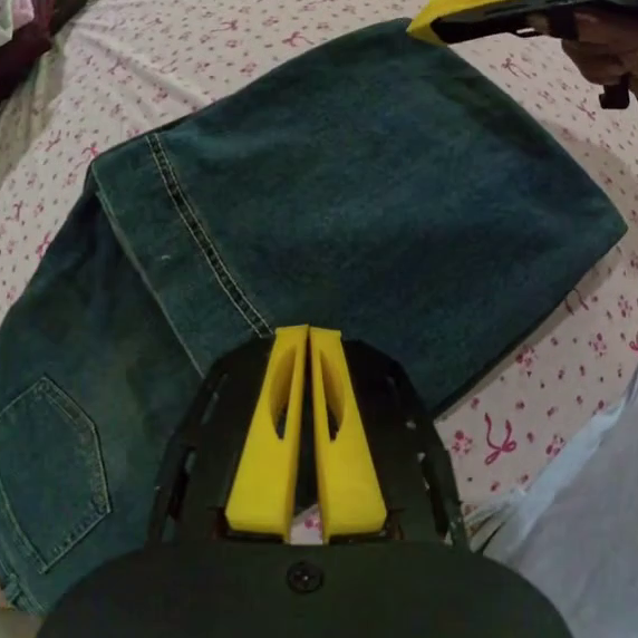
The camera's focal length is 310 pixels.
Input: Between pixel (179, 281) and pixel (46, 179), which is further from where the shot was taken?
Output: pixel (46, 179)
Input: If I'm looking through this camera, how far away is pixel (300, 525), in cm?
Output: 19.7
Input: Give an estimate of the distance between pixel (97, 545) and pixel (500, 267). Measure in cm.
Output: 38.9
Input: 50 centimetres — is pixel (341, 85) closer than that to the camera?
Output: yes
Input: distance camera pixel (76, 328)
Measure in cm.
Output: 22.2
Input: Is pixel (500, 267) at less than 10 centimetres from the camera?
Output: no
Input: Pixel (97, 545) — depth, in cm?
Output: 18.0
